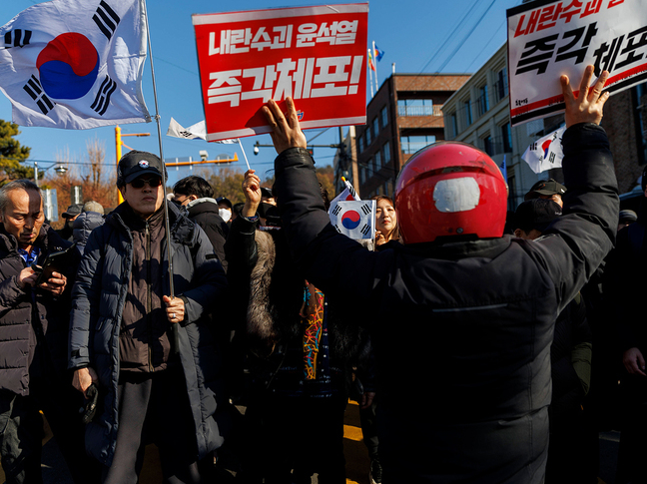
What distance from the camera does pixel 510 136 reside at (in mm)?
28949

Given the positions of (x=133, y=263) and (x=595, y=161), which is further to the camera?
(x=133, y=263)

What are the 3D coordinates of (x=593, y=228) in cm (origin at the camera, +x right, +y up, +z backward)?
(81, 4, -145)

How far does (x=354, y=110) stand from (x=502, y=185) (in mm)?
877

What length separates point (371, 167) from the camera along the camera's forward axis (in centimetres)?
4906

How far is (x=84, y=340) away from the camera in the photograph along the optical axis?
2.50 m

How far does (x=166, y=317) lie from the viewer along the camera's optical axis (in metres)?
2.56

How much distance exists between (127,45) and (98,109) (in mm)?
394

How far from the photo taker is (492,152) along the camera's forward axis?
1187 inches

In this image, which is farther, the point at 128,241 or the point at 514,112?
the point at 128,241

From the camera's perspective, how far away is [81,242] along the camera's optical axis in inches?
136

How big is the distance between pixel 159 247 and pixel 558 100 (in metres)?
2.13

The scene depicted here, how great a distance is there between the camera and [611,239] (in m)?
1.50

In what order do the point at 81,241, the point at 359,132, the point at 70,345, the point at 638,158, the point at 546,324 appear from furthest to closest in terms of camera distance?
1. the point at 359,132
2. the point at 638,158
3. the point at 81,241
4. the point at 70,345
5. the point at 546,324

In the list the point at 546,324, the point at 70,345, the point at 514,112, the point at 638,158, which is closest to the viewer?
the point at 546,324

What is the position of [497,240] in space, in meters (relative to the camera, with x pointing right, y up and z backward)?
(0.49, 0.00, -1.34)

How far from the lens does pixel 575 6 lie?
2109 millimetres

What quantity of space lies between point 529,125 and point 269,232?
26102 mm

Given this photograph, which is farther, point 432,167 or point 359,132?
point 359,132

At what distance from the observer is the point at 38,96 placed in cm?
278

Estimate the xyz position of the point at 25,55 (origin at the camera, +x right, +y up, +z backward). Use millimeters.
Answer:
(-1777, 1111, -2787)

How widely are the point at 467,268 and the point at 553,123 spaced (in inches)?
916

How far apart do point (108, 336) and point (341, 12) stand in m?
1.94
